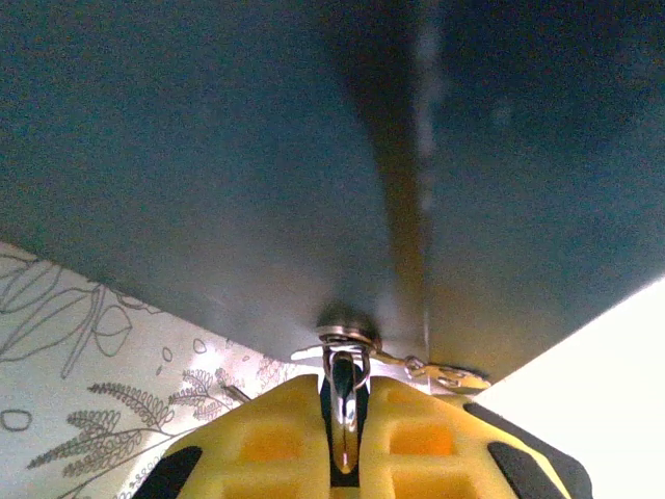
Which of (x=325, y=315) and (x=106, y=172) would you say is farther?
(x=325, y=315)

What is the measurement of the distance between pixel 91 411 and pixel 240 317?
0.109 ft

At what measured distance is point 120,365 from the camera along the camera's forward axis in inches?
3.16

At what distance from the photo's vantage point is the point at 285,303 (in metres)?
0.079

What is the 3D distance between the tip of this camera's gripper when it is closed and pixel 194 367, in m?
0.041

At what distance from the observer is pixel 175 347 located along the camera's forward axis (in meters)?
0.097

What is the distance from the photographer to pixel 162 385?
0.093 m

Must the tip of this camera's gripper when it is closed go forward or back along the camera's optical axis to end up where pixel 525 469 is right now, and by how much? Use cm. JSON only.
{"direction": "back", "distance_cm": 3.7}

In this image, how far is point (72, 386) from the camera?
70 millimetres

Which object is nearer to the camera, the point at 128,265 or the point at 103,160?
the point at 103,160

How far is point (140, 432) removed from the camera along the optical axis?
88mm

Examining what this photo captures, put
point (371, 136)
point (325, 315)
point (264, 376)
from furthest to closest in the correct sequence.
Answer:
point (264, 376) → point (325, 315) → point (371, 136)

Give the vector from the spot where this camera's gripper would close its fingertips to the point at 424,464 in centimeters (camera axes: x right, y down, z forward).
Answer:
(1.1, -0.3, -3.5)

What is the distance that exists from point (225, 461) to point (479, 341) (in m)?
0.054

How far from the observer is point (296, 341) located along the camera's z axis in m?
0.107

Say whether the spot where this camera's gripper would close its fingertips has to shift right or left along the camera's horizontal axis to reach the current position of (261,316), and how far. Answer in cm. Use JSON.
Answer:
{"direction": "left", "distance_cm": 1.8}

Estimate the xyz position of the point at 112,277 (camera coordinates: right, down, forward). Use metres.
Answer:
(-0.040, 0.005, 0.073)

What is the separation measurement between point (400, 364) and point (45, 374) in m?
0.075

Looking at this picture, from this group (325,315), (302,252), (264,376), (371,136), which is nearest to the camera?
(371,136)

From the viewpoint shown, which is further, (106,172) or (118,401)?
(118,401)

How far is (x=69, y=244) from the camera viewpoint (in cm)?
6.2

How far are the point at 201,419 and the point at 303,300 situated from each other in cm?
5.9

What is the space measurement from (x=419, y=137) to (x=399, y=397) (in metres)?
0.058

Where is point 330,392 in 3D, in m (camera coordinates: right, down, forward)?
(-0.001, 0.027, 0.076)

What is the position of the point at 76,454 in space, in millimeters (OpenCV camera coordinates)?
(-47, 37, 72)

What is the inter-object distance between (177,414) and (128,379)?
0.022 metres

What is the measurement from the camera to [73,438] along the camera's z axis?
0.071 m
